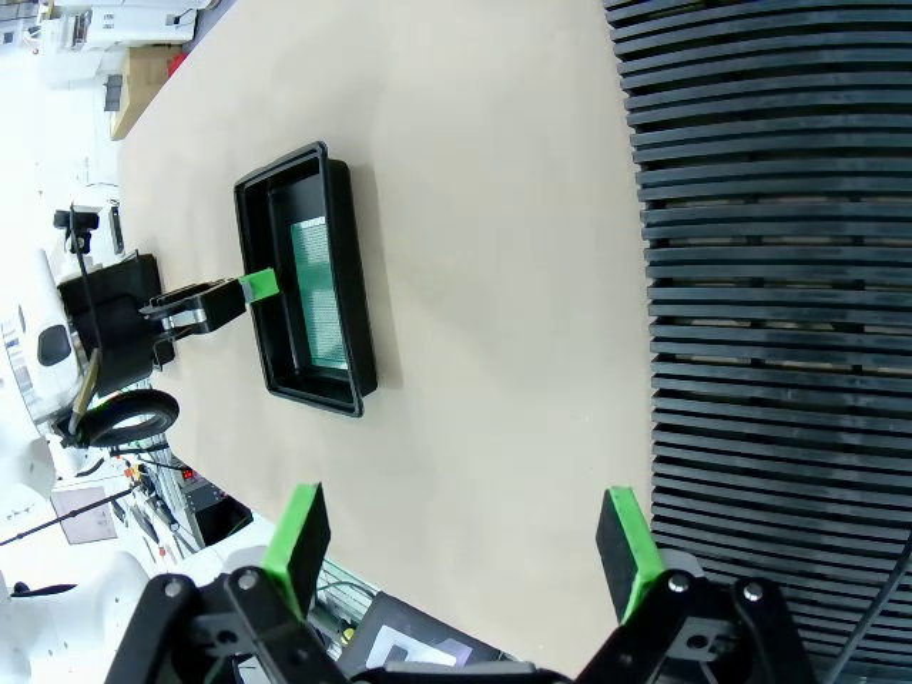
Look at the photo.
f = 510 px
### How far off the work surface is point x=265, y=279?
Measured up from the work surface, point x=265, y=279 is at 3.2cm.

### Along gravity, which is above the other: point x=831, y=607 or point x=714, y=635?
Of point x=831, y=607 and point x=714, y=635, point x=714, y=635 is higher.

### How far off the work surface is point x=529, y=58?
Relative to the work surface, the height of point x=529, y=58 is 0.0cm.

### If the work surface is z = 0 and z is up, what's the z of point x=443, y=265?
Relative to the work surface, the height of point x=443, y=265 is 0.0cm.

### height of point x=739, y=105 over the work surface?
Point x=739, y=105 is 2.1cm above the work surface.

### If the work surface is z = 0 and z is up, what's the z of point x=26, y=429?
Relative to the work surface, the height of point x=26, y=429 is 24.4cm.

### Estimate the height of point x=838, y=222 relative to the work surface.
Point x=838, y=222 is 2.1cm above the work surface.

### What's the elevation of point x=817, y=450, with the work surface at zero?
Measured up from the work surface, point x=817, y=450 is at 2.0cm.

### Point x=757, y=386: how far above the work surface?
Measured up from the work surface, point x=757, y=386 is at 2.2cm.

